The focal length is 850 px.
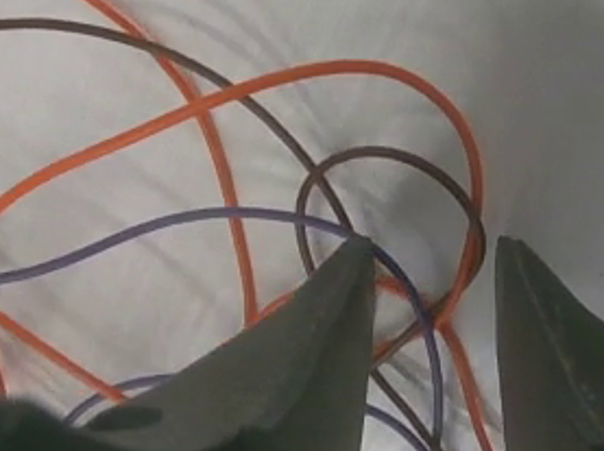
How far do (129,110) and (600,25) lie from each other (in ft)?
0.31

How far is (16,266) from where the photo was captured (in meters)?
0.20

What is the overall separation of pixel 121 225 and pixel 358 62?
66 millimetres

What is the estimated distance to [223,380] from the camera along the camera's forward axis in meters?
0.09

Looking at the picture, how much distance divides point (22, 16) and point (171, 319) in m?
0.07

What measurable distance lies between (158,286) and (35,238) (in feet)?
0.10

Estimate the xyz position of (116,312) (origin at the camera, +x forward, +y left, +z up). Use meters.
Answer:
(0.194, 0.039, -0.019)

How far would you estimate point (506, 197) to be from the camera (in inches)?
5.72

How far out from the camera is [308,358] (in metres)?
0.10

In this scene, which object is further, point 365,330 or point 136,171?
point 136,171

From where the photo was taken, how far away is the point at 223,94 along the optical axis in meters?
0.16

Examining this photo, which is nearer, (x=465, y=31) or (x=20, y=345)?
(x=465, y=31)

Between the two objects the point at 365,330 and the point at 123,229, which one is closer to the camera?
the point at 365,330

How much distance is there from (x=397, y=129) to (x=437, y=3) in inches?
0.93

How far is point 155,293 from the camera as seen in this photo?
187mm

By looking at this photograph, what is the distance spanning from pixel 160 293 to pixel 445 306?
2.49 inches

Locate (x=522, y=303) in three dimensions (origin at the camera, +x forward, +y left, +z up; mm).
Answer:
(113, -30, -11)

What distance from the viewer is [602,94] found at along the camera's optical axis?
0.13 m

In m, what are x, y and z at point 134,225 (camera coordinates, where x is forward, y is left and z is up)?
(0.184, 0.034, 0.000)

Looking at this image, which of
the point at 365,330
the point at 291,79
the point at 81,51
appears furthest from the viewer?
the point at 81,51

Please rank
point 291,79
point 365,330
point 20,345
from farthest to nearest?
1. point 20,345
2. point 291,79
3. point 365,330

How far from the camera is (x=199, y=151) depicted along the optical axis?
170mm

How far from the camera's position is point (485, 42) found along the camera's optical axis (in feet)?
0.45
